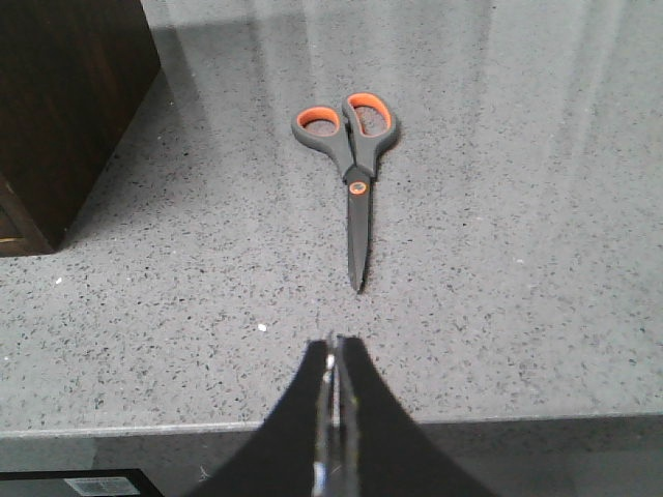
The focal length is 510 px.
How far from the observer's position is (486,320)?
24.4 cm

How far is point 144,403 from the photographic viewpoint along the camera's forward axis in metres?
0.231

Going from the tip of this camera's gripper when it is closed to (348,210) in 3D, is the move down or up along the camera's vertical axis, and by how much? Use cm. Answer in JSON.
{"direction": "up", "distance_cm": 4.8}

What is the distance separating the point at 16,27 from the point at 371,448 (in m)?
0.296

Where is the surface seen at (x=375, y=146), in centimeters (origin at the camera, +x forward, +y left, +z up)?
(33.0, -2.6, 5.9)

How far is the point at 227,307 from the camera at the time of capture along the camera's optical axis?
26.4cm

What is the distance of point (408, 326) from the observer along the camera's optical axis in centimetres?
24.5

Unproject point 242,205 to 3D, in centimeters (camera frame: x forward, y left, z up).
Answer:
(31.8, 5.8, 2.0)

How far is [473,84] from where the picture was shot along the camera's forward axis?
38.8 cm

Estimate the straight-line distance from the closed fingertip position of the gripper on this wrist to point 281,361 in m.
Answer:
0.127

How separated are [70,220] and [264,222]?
0.122 m

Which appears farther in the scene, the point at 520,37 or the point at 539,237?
the point at 520,37

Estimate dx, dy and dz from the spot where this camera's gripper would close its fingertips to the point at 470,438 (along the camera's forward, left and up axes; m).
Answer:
(0.103, -0.058, -0.055)

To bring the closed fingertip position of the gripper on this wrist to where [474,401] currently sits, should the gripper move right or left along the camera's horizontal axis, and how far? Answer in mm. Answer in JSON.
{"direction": "right", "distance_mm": 59}

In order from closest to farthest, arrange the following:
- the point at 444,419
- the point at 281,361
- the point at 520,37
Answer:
the point at 444,419 → the point at 281,361 → the point at 520,37

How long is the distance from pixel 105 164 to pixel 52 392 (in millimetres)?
176

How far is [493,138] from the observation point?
34.0 cm

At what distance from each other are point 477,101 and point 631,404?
0.233 metres

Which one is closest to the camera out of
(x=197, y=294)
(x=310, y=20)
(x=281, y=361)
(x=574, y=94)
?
(x=281, y=361)

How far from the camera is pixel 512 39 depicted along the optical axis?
43.0 centimetres

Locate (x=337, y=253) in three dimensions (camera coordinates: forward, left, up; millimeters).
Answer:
(282, -1, -9)

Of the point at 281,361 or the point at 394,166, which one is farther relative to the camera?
the point at 394,166

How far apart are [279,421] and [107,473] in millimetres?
206

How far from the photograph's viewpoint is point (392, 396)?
8.9 cm

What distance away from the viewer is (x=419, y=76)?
40.4 centimetres

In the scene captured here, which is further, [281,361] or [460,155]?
[460,155]

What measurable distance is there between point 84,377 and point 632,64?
1.379 feet
